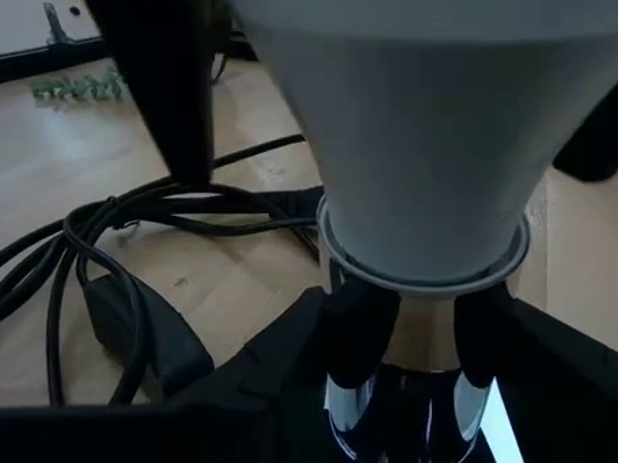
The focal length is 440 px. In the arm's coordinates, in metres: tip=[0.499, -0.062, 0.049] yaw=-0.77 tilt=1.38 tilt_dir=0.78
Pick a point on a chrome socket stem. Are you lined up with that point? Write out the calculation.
Chrome socket stem: at (400, 379)
Where the gripper would land if lowered vertically: (387, 431)
Error right in the image ≈ -0.004 m
Error up in the image ≈ -0.022 m (measured parallel to the ground, though from here the point appears above the landing spot)
Image right, in the arm's axes = (cos(yaw), sin(yaw)) = (cos(-0.77), sin(-0.77)) = (0.718, -0.696)
Image up, in the arm's axes = (-sin(yaw), cos(yaw)) = (0.696, 0.718)
Move = error right × image right + error up × image up = -0.004 × (0.718, -0.696) + (-0.022) × (0.696, 0.718) = (-0.018, -0.013) m
Goal = tip + move = (0.499, -0.062) + (-0.018, -0.013) = (0.481, -0.075) m
Length of the move = √((-0.018)² + (-0.013)²) = 0.022 m
Lined up (within 0.02 m)? 0.022 ≥ 0.02, so no
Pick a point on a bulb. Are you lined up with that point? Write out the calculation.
Bulb: at (435, 121)
Where the gripper would land if lowered vertically: (387, 431)
Error right in the image ≈ -0.008 m (measured parallel to the ground, though from here the point appears right of the landing spot)
Error up in the image ≈ -0.034 m (measured parallel to the ground, though from here the point appears above the landing spot)
Image right, in the arm's axes = (cos(yaw), sin(yaw)) = (cos(-0.77), sin(-0.77)) = (0.718, -0.696)
Image up, in the arm's axes = (-sin(yaw), cos(yaw)) = (0.696, 0.718)
Move = error right × image right + error up × image up = -0.008 × (0.718, -0.696) + (-0.034) × (0.696, 0.718) = (-0.029, -0.019) m
Goal = tip + move = (0.499, -0.062) + (-0.029, -0.019) = (0.470, -0.081) m
Length of the move = √((-0.029)² + (-0.019)²) = 0.035 m
Lined up (within 0.02 m)? 0.035 ≥ 0.02, so no
